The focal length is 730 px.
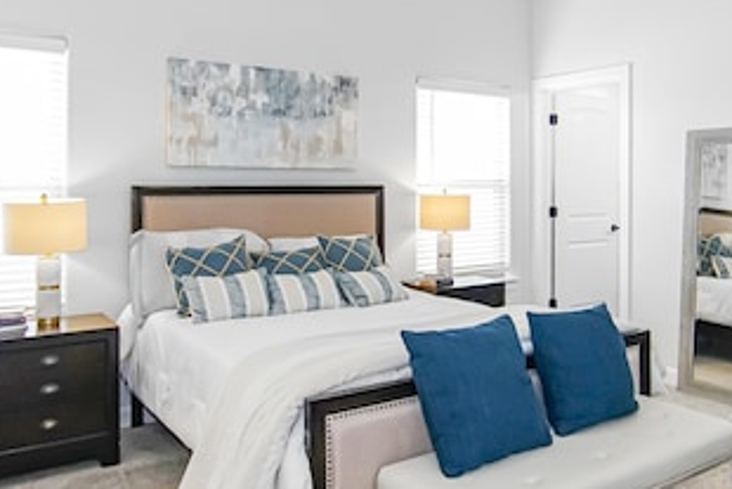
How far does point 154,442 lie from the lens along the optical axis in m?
4.09

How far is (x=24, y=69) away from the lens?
13.1 feet

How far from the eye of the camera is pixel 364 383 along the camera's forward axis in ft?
8.24

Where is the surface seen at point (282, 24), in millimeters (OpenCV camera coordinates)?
(-532, -1421, 4666)

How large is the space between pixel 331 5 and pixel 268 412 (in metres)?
3.22

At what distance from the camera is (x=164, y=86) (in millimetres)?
4317

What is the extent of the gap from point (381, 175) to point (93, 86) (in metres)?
1.93

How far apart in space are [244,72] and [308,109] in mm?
478

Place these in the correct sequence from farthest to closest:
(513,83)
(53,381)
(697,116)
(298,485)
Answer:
(513,83), (697,116), (53,381), (298,485)

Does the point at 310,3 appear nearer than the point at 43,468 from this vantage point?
No

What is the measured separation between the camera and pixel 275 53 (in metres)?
4.65

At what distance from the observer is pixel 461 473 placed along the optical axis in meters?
2.32

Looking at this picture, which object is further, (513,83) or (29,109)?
(513,83)

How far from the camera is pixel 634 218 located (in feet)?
16.5

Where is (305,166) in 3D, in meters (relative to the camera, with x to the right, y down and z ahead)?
(-0.38, -0.52, 4.78)

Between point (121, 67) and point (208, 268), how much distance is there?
4.17 ft

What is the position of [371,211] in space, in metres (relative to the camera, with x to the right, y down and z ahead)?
(0.05, -0.23, 4.98)

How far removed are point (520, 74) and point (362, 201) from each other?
6.14 ft

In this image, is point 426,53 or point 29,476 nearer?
point 29,476

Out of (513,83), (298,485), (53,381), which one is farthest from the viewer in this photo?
(513,83)

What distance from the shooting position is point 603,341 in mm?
2795

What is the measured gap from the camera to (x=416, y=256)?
17.5ft

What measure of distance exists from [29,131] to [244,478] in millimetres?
2517
